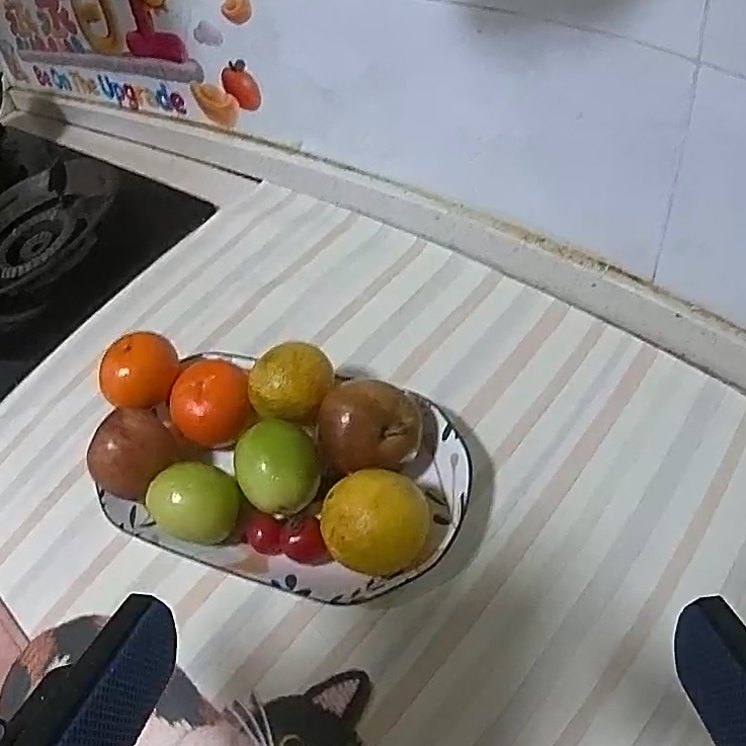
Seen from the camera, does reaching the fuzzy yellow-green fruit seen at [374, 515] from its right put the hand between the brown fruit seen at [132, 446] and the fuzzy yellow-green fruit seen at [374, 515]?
no
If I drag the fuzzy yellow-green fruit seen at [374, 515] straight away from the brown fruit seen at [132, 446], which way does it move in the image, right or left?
right
